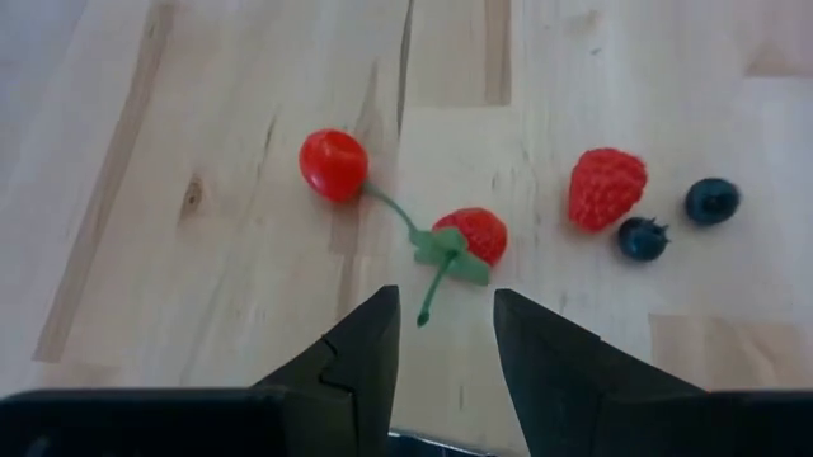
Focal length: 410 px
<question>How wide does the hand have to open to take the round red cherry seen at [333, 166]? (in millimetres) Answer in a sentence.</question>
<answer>The breadth of the round red cherry seen at [333, 166] is about 27mm.</answer>
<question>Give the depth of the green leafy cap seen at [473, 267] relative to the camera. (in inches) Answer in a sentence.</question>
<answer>The z-distance from the camera to the green leafy cap seen at [473, 267] is 5.2in.</answer>
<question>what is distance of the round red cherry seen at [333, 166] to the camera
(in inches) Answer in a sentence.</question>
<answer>From the viewpoint of this photo, the round red cherry seen at [333, 166] is 5.6in away.</answer>
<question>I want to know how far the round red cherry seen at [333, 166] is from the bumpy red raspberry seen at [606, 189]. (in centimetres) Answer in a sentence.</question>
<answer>The Euclidean distance from the round red cherry seen at [333, 166] to the bumpy red raspberry seen at [606, 189] measures 9.1cm.</answer>
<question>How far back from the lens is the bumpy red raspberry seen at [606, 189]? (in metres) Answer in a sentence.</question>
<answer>The z-distance from the camera to the bumpy red raspberry seen at [606, 189] is 0.131m.</answer>
